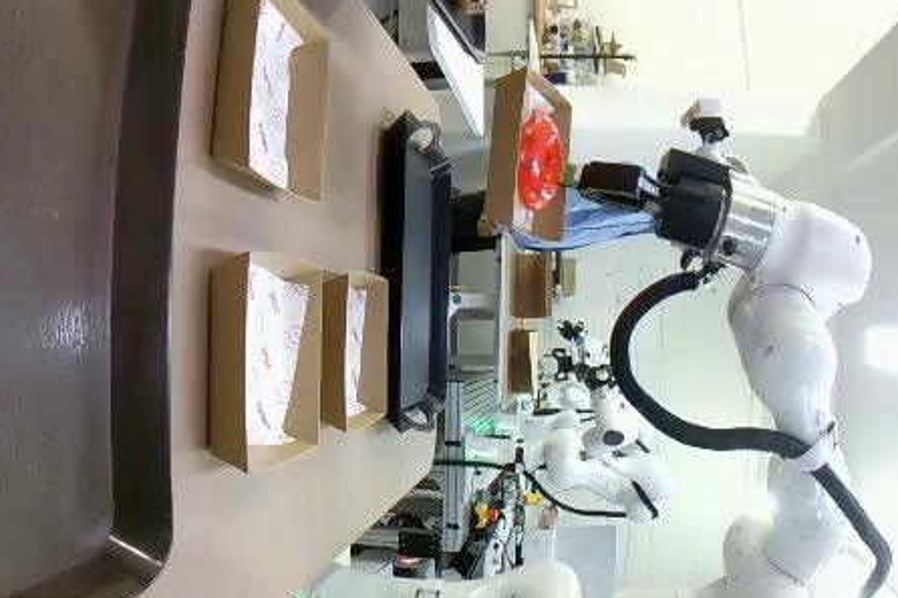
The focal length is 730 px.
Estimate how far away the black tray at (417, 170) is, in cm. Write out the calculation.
True size ≈ 40.5 cm
Opposite edges: (415, 119), (415, 429)
Apparent size = 429 - 119 = 310 px
Depth = focal length · true size / apparent size = 730 · 40.5 / 310 = 95.4 cm
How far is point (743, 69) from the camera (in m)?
3.941
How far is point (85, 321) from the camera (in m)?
0.327
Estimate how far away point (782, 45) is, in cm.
381.0
